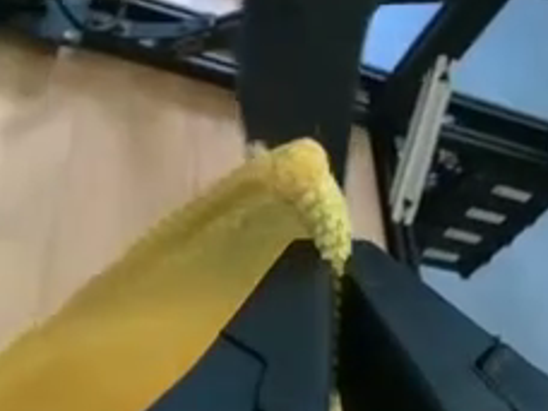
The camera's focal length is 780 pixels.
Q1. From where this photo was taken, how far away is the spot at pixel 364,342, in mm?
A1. approximately 82 mm

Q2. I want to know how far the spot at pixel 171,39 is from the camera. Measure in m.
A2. approximately 0.673 m

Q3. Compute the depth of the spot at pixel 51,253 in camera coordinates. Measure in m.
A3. approximately 0.543 m

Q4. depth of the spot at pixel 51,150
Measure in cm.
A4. approximately 59.1 cm

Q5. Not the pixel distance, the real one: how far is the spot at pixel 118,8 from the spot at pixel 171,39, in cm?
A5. approximately 5.7 cm

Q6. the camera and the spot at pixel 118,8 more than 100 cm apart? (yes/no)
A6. no

